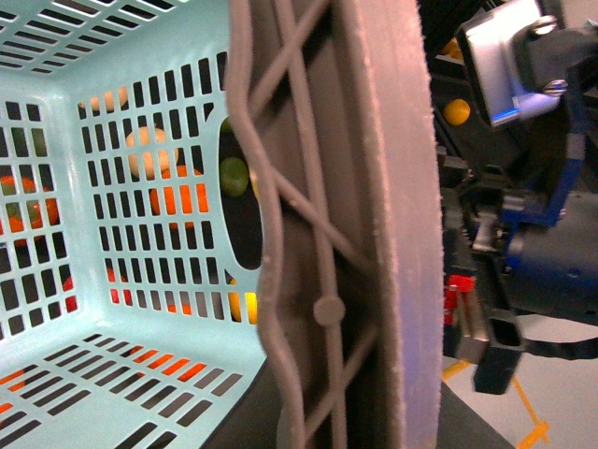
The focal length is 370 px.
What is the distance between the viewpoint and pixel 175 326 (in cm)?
29.4

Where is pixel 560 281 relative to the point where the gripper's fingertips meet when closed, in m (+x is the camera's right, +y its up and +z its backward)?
(0.096, 0.000, -0.046)

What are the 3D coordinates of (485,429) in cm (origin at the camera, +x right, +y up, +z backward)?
(3.2, -3.4, -6.3)

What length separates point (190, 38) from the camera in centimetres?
24.6

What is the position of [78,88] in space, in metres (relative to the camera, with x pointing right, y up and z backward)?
(-0.169, 0.108, -0.283)

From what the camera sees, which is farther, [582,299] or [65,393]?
[65,393]

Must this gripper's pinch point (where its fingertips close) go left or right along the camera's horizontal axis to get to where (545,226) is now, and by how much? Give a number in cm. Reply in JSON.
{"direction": "right", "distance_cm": 9.0}

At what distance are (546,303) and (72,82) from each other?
33.6 centimetres

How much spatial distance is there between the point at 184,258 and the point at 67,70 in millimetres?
164

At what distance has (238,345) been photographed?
268 millimetres

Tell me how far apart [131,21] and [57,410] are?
252mm

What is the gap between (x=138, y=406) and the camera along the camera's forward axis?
23.2 centimetres

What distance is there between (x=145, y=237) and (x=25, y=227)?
8.6 centimetres

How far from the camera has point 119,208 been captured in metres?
0.30

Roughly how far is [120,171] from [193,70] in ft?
0.34

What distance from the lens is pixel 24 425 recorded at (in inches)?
8.80

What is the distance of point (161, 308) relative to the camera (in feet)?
0.99

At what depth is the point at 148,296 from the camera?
1.000 ft

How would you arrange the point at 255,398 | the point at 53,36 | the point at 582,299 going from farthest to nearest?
the point at 53,36 > the point at 582,299 > the point at 255,398

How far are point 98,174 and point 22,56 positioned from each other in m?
0.09

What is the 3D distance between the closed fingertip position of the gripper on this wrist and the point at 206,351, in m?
0.20

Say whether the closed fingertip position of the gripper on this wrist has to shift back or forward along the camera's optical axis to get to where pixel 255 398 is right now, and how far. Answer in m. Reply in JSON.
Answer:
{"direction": "back", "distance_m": 0.033}

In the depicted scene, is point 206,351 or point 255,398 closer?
point 255,398

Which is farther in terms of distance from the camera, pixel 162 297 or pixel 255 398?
pixel 162 297

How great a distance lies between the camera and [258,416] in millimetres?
64

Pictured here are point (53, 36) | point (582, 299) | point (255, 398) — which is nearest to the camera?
point (255, 398)

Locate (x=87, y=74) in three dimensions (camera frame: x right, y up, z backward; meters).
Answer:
(-0.157, 0.115, -0.274)
